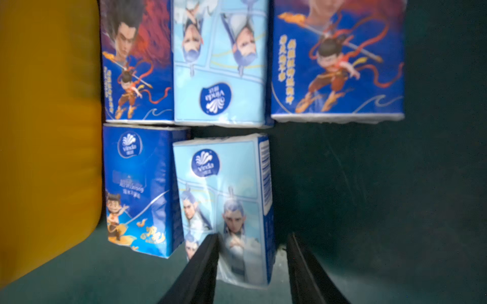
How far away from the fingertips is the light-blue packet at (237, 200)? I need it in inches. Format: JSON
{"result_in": 1.2}
